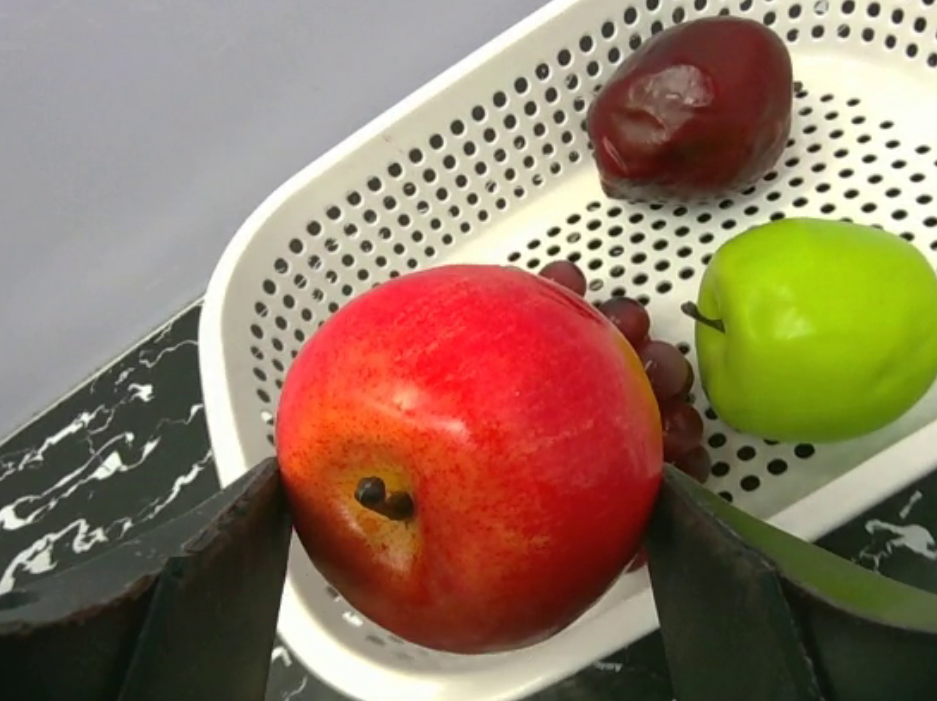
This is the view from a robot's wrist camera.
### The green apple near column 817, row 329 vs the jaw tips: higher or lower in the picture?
Higher.

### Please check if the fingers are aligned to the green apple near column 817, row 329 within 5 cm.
No.

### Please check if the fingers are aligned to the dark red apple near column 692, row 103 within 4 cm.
No.

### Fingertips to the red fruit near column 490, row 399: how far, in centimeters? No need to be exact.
4 cm.

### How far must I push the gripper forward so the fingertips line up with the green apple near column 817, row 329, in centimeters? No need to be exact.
7 cm.

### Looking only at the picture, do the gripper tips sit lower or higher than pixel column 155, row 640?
Higher.

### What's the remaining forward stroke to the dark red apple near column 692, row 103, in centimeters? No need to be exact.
18 cm.

